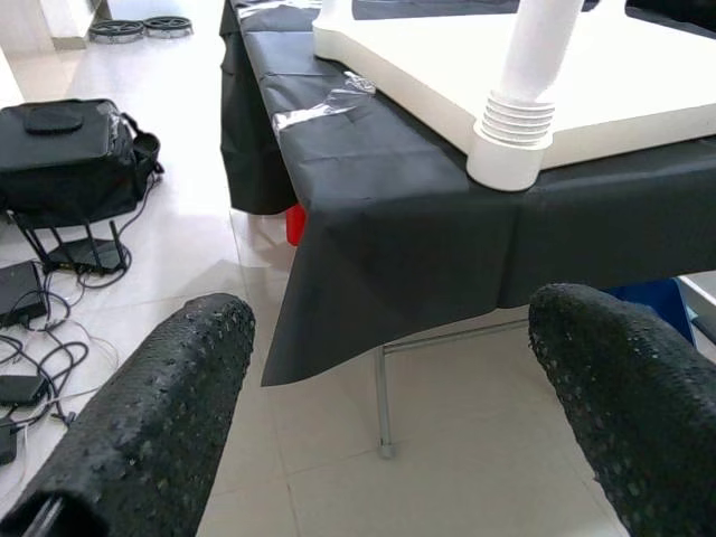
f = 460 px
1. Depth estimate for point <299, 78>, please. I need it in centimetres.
48.9 cm
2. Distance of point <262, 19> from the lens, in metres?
0.690 m
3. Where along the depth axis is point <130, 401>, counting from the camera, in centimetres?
6.2 cm
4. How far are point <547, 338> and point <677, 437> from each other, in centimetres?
3.4 cm
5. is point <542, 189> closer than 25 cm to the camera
No
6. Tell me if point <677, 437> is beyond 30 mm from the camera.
Yes
